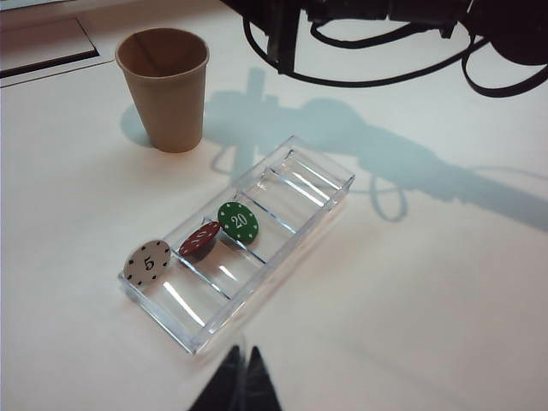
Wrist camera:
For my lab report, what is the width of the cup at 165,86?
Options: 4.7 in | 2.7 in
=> 2.7 in
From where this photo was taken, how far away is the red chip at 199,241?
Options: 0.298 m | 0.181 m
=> 0.298 m
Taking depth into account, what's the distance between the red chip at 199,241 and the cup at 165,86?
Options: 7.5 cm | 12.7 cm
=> 12.7 cm
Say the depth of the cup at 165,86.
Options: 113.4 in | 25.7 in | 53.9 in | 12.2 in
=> 12.2 in
